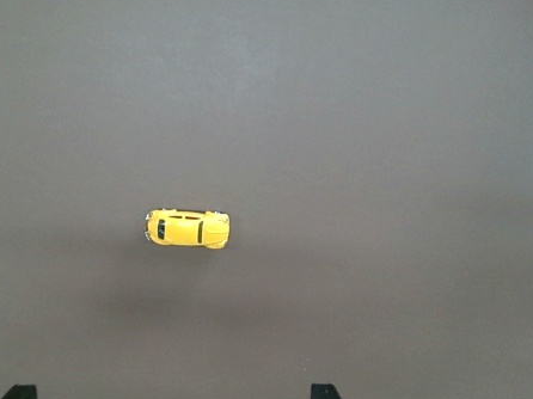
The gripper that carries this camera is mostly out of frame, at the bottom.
Query: Determine how far the end effector tips are from the yellow beetle car. (Unit: centimeters) Spell it out.
Result: forty-three centimetres
